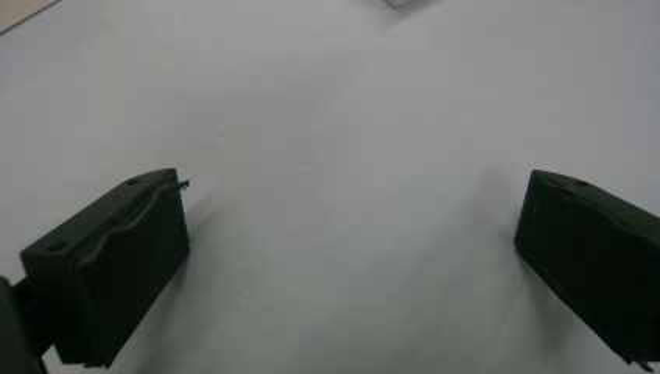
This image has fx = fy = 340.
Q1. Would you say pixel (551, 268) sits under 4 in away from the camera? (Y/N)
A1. Y

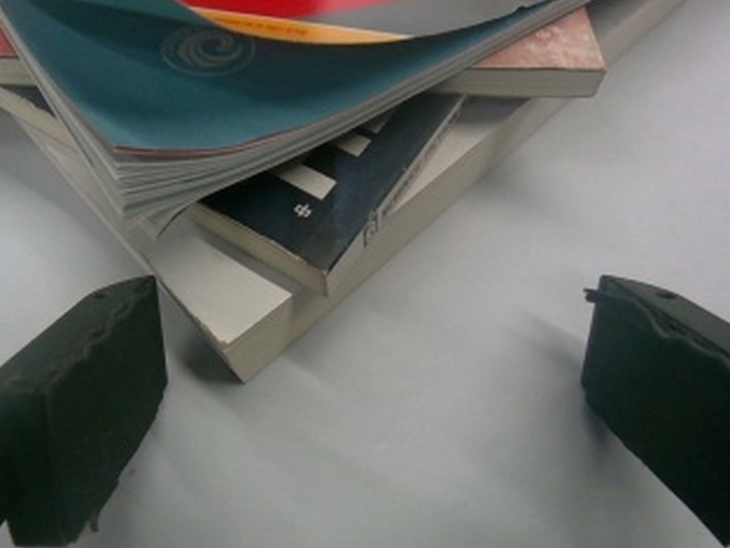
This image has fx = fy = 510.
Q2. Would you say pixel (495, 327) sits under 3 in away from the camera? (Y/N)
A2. N

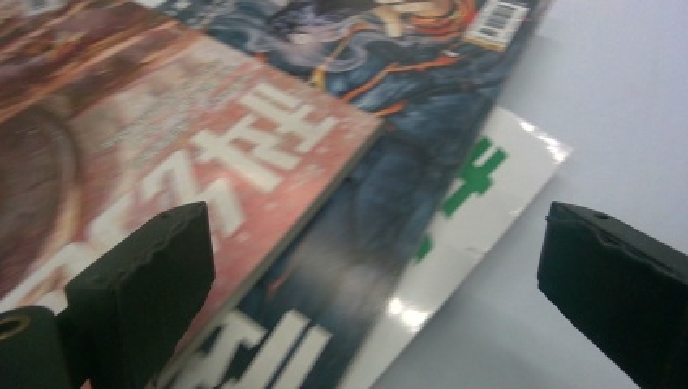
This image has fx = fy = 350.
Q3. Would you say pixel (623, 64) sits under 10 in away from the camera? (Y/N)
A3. Y

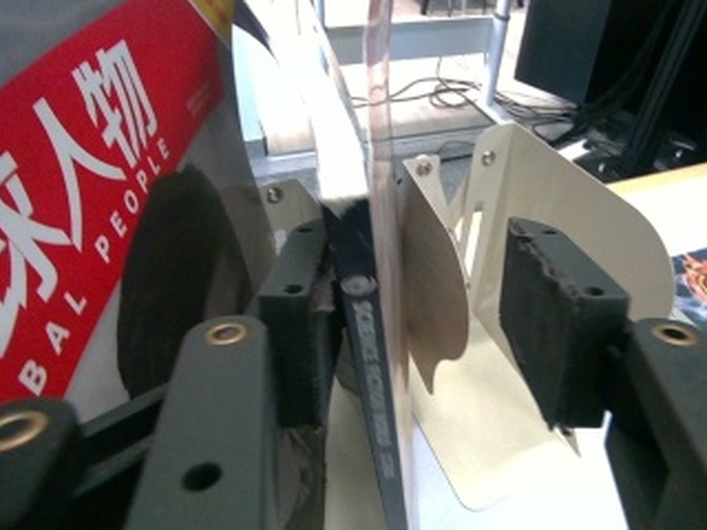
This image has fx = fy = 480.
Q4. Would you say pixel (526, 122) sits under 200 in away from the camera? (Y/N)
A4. Y

